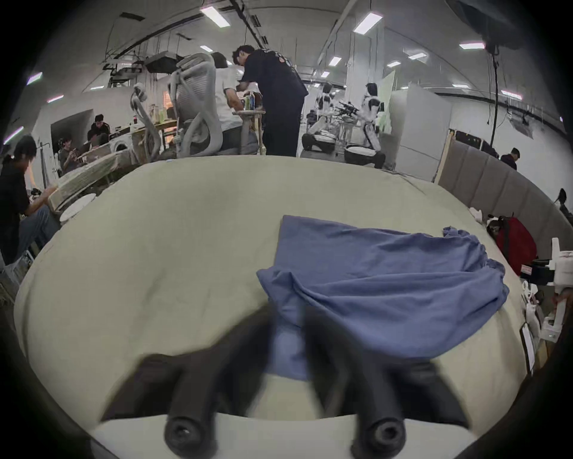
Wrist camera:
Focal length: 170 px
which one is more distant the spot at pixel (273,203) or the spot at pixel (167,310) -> spot at pixel (273,203)
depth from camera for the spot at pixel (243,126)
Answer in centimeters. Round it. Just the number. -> 92
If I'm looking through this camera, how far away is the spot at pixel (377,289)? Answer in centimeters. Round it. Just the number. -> 21
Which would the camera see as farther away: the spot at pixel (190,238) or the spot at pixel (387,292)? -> spot at pixel (190,238)
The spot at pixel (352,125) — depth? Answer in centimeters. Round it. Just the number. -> 297
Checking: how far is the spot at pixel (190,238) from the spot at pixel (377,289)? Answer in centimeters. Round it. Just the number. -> 33
